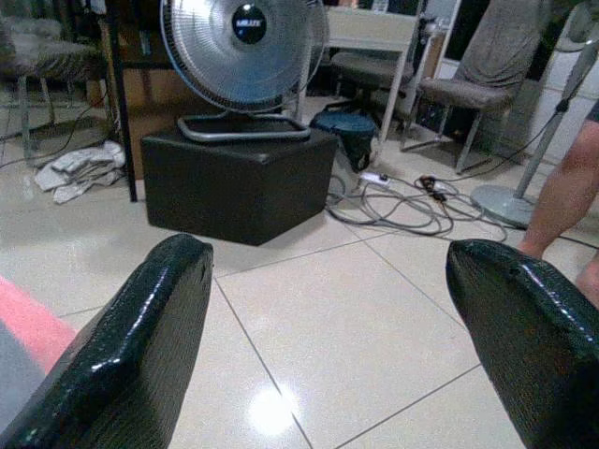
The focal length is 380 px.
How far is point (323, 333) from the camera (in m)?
0.883
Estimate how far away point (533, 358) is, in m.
0.069
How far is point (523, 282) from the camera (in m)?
0.072
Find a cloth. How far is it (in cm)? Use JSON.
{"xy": [81, 168], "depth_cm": 124.3}
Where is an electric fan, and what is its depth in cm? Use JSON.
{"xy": [246, 55], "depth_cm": 98.5}
